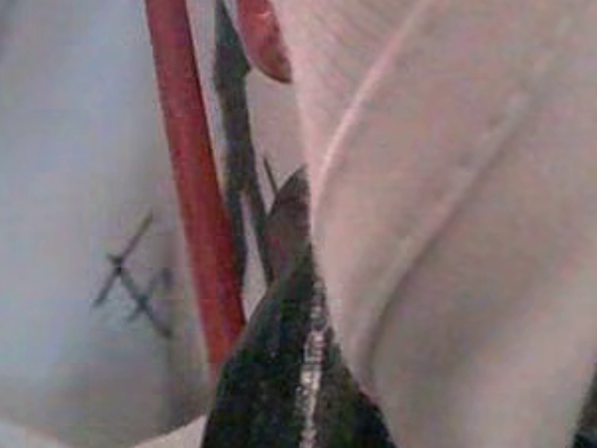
From the camera, the spot at (86, 318) is more distant than the spot at (314, 282) by 10.9 cm.
By my estimate, the spot at (110, 256) is 16.9 cm from the camera.
When the spot at (276, 318) and the spot at (233, 187) are compared by distance to the camera, the closer is the spot at (276, 318).
The z-distance from the camera to the spot at (332, 383) is 6.4 cm.
The spot at (316, 80) has a depth from the camera of 6.1 cm.
